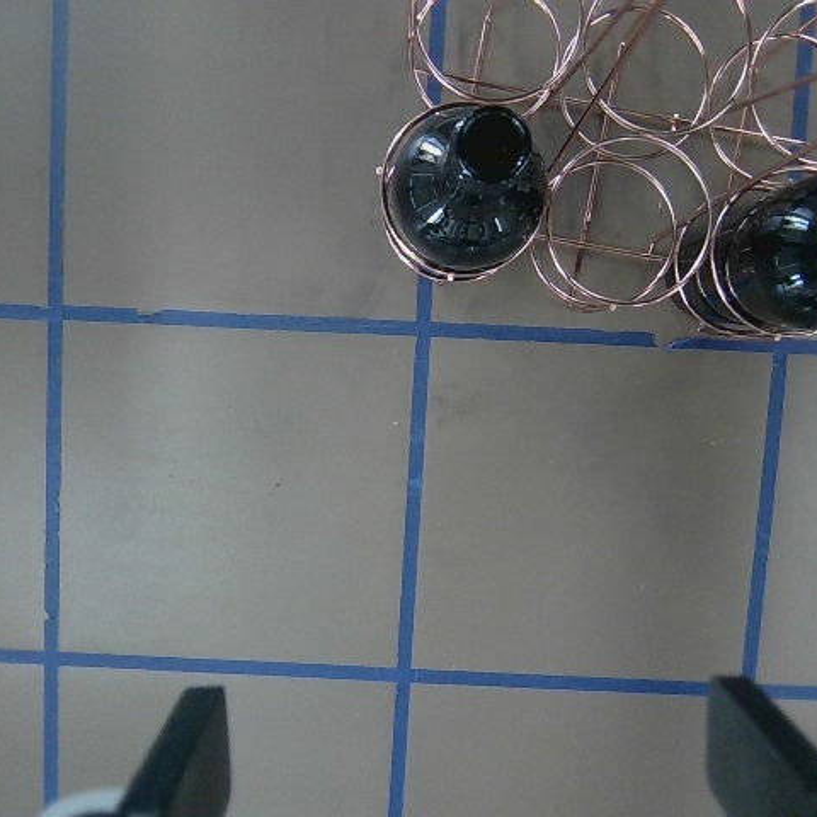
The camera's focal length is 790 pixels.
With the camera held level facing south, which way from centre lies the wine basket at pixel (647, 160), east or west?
west
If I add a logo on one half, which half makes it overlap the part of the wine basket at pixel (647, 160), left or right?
right
